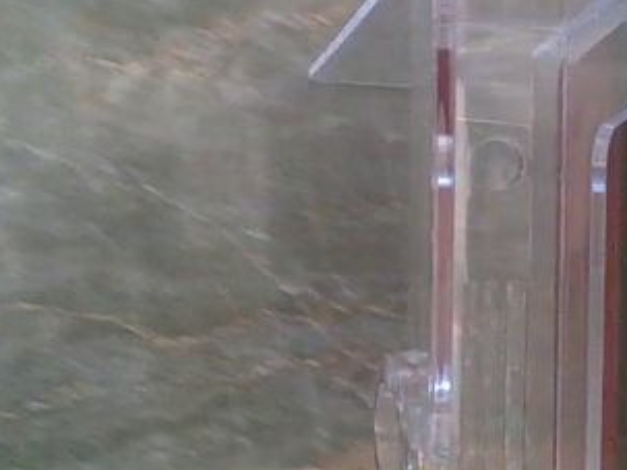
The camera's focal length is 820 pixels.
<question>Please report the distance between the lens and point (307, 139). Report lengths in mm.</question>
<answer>I'd say 167 mm.</answer>
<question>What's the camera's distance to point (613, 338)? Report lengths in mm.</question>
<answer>It's roughly 104 mm from the lens.</answer>
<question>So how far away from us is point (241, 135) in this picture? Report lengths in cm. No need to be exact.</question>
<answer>About 16 cm from the camera.</answer>
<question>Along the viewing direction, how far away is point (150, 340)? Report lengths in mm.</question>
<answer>Roughly 162 mm.</answer>
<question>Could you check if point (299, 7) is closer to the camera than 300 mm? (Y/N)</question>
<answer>Y</answer>
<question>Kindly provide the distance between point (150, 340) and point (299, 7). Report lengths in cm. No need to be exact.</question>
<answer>roughly 7 cm</answer>
